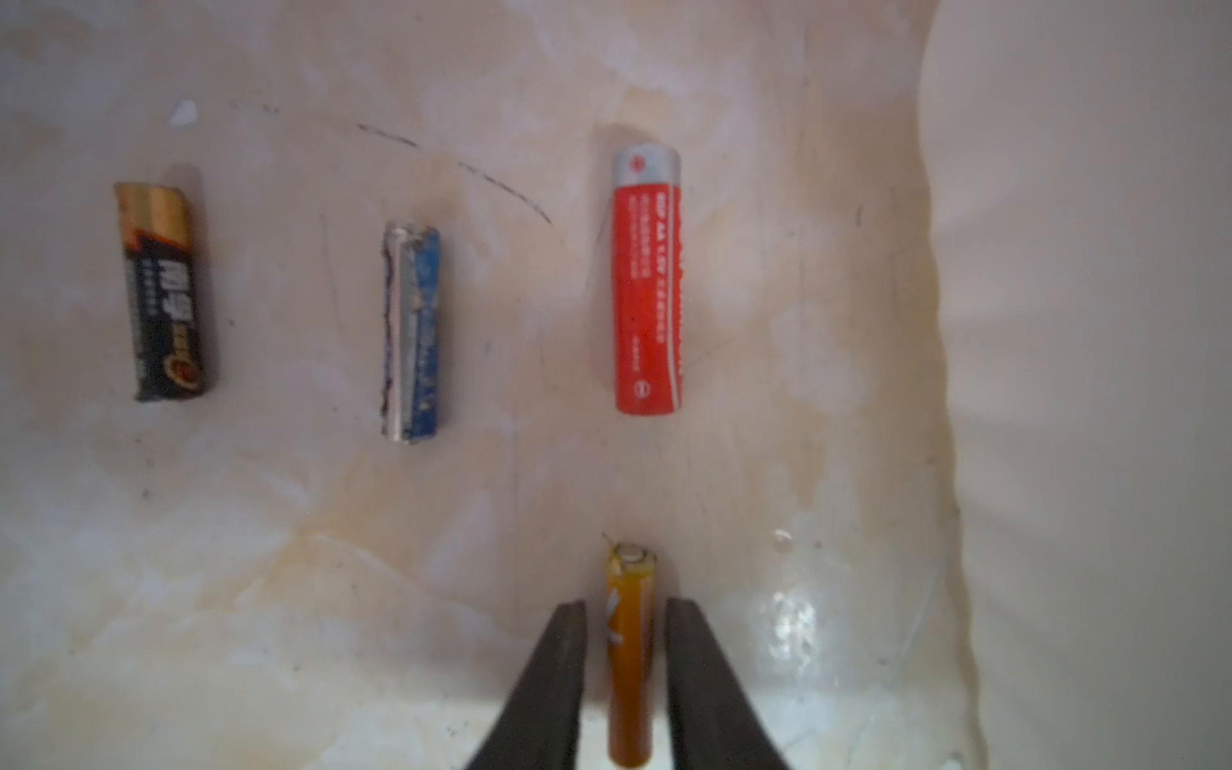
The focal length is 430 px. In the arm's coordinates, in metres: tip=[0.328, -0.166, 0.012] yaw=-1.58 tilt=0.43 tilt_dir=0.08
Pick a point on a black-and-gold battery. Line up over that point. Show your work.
Black-and-gold battery: pixel (163, 294)
Where the gripper would land: (620, 624)
Offset right in the image ≈ -0.097 m
Offset up in the image ≈ 0.068 m
Image right, in the arm's axes = (cos(yaw), sin(yaw)) = (cos(-1.58), sin(-1.58)) = (-0.009, -1.000)
Image up, in the arm's axes = (-sin(yaw), cos(yaw)) = (1.000, -0.009)
Move = offset right × image right + offset up × image up = -0.097 × (-0.009, -1.000) + 0.068 × (1.000, -0.009) = (0.069, 0.096) m
Target = tip + move = (0.328, -0.166) + (0.069, 0.096) = (0.397, -0.070) m
Length of the move = √(0.069² + 0.096²) = 0.118 m
Lined up before moving (within 0.02 m)? 0.118 ≥ 0.02, so no
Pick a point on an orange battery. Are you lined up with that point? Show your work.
Orange battery: pixel (629, 654)
Where the gripper would land: (620, 624)
Offset right in the image ≈ 0.002 m
Offset up in the image ≈ -0.004 m
Image right, in the arm's axes = (cos(yaw), sin(yaw)) = (cos(-1.58), sin(-1.58)) = (-0.009, -1.000)
Image up, in the arm's axes = (-sin(yaw), cos(yaw)) = (1.000, -0.009)
Move = offset right × image right + offset up × image up = 0.002 × (-0.009, -1.000) + (-0.004) × (1.000, -0.009) = (-0.004, -0.002) m
Target = tip + move = (0.328, -0.166) + (-0.004, -0.002) = (0.324, -0.168) m
Length of the move = √((-0.004)² + (-0.002)²) = 0.004 m
Lined up (within 0.02 m)? 0.004 < 0.02, so yes
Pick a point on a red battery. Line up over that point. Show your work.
Red battery: pixel (646, 285)
Where the gripper would land: (620, 624)
Offset right in the image ≈ 0.005 m
Offset up in the image ≈ 0.068 m
Image right, in the arm's axes = (cos(yaw), sin(yaw)) = (cos(-1.58), sin(-1.58)) = (-0.009, -1.000)
Image up, in the arm's axes = (-sin(yaw), cos(yaw)) = (1.000, -0.009)
Move = offset right × image right + offset up × image up = 0.005 × (-0.009, -1.000) + 0.068 × (1.000, -0.009) = (0.068, -0.006) m
Target = tip + move = (0.328, -0.166) + (0.068, -0.006) = (0.396, -0.172) m
Length of the move = √(0.068² + (-0.006)²) = 0.068 m
Lined up before moving (within 0.02 m)? 0.068 ≥ 0.02, so no
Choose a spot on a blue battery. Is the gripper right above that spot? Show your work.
Blue battery: pixel (412, 333)
Where the gripper would land: (620, 624)
Offset right in the image ≈ -0.043 m
Offset up in the image ≈ 0.060 m
Image right, in the arm's axes = (cos(yaw), sin(yaw)) = (cos(-1.58), sin(-1.58)) = (-0.009, -1.000)
Image up, in the arm's axes = (-sin(yaw), cos(yaw)) = (1.000, -0.009)
Move = offset right × image right + offset up × image up = -0.043 × (-0.009, -1.000) + 0.060 × (1.000, -0.009) = (0.060, 0.042) m
Target = tip + move = (0.328, -0.166) + (0.060, 0.042) = (0.388, -0.124) m
Length of the move = √(0.060² + 0.042²) = 0.073 m
Lined up (within 0.02 m)? 0.073 ≥ 0.02, so no
